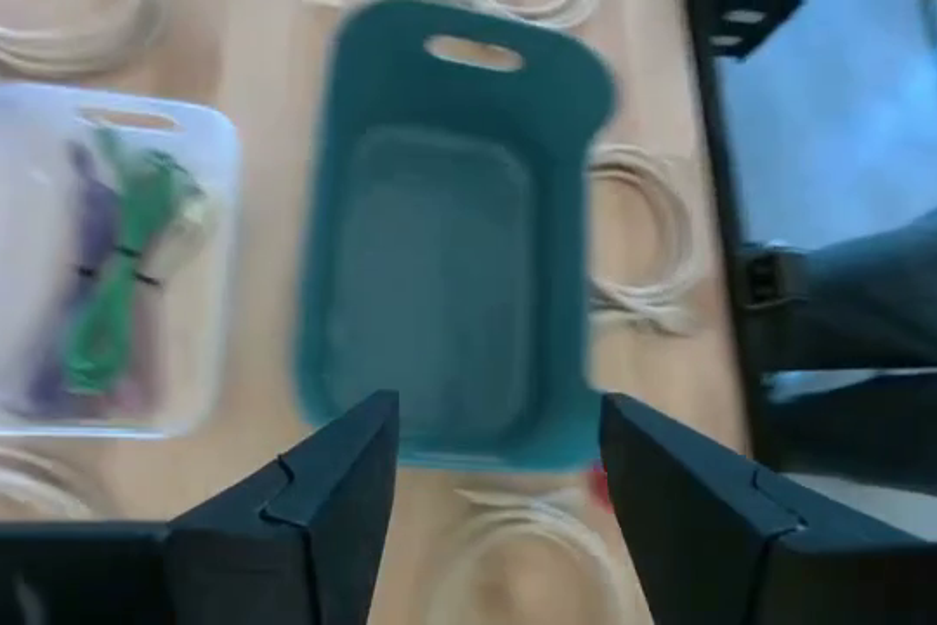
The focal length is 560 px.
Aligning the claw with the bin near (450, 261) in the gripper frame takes 0.8 cm left and 5.0 cm down.
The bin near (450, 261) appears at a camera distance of 42.9 cm.
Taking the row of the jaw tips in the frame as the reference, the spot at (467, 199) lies above it.
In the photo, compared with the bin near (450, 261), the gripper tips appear lower.
